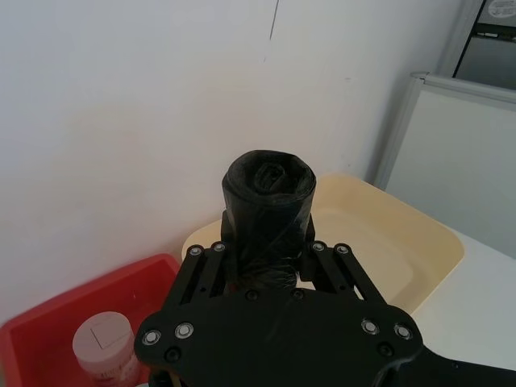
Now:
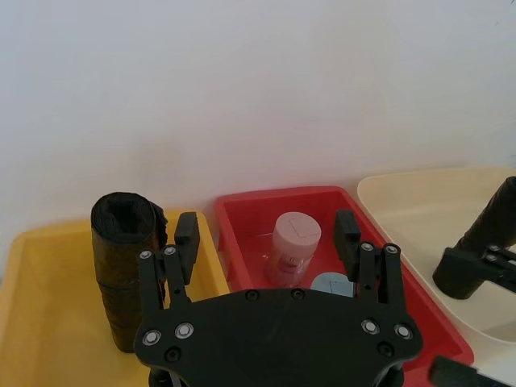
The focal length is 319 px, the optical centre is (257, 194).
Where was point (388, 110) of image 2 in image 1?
[188, 164]
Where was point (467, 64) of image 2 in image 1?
[254, 100]
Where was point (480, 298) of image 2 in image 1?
hidden
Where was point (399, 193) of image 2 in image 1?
hidden
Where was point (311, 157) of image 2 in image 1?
[115, 237]
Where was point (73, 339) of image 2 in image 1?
out of view
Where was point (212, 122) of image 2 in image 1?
out of view
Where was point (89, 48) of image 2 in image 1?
out of view
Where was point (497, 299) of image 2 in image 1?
hidden
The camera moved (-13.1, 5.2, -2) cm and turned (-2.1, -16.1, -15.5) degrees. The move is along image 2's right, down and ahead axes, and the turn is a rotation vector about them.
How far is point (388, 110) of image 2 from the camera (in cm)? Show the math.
Same point in image 1: (188, 164)
Lens distortion: small
With the camera's turn undone = (188, 164) rotated by (2.1, 16.1, 15.5) degrees = (289, 148)
Disparity in x = 289 - 388 = -99 px
Pixels from centre = 289 - 257 = 32 px
Depth = (focal length * move right - pixels from centre * move ahead) / disparity = (319 * (-13.1) - 32 * (-2)) / (-99) = (-4178.9 - (-64)) / (-99) = -4114.9 / (-99) = 41.6 cm
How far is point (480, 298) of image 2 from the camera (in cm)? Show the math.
Same point in image 1: hidden, so can't triangulate
Depth by eye ≈ 44.1 cm
